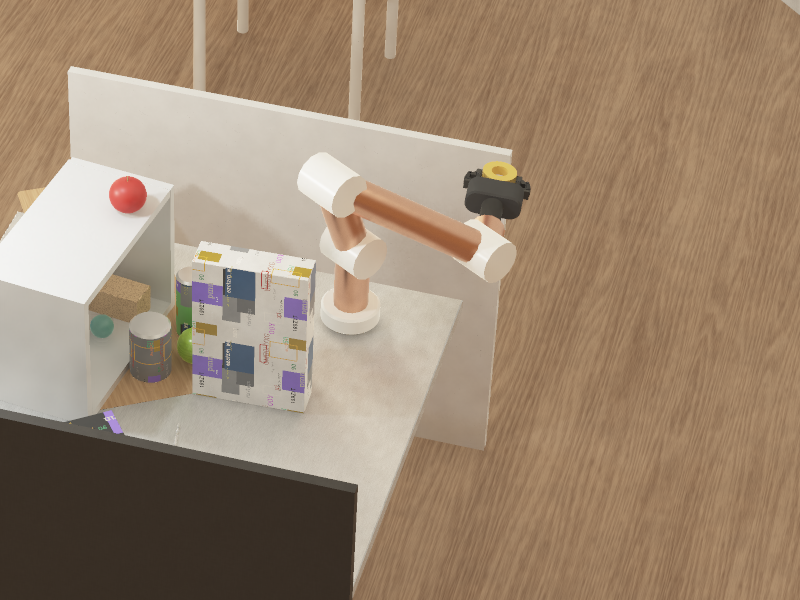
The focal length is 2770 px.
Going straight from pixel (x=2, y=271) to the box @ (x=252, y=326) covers 1.4 feet.
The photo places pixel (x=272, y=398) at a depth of 15.9 feet.
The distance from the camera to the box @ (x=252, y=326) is 15.6 feet.
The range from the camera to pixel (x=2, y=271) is 15.4 feet.
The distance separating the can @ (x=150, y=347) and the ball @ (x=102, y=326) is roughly 0.4 feet.
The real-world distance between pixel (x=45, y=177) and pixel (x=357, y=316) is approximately 5.4 feet.
